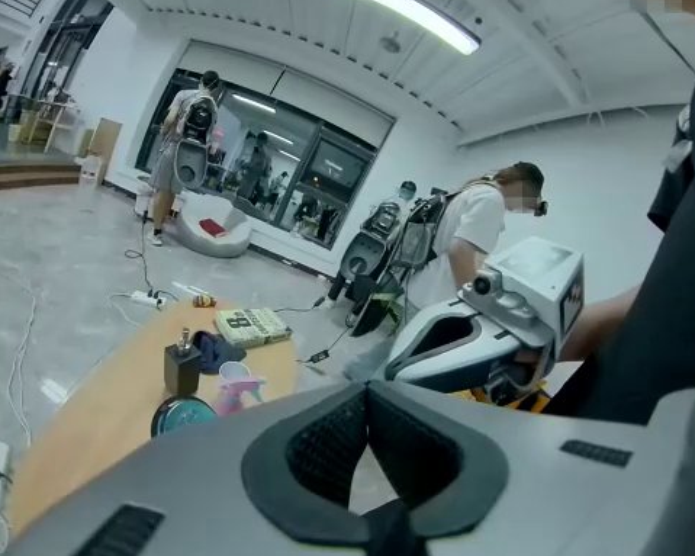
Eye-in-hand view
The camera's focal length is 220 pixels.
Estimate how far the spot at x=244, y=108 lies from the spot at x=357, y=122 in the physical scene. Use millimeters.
Close to 1722 millimeters.
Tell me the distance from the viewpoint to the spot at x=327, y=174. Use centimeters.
Depth: 312.5 centimeters.
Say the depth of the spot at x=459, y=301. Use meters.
Somewhere near 0.207 meters.
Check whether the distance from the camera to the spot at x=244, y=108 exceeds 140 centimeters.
yes
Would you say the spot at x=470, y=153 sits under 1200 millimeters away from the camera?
no
